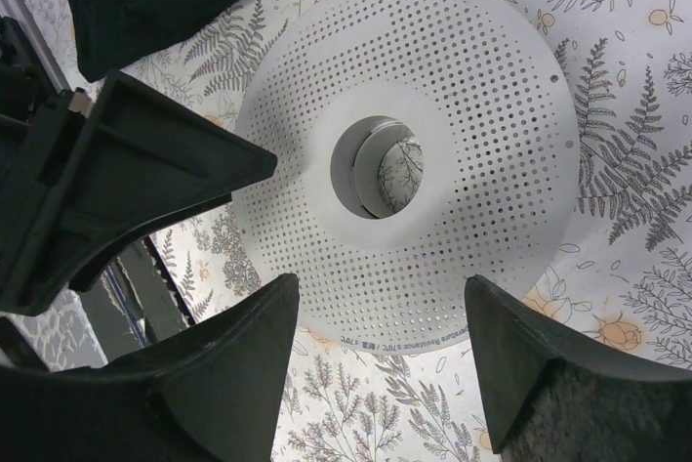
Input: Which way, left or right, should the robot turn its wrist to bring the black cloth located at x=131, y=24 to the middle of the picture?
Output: left
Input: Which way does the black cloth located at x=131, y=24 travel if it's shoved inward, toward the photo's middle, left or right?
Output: right
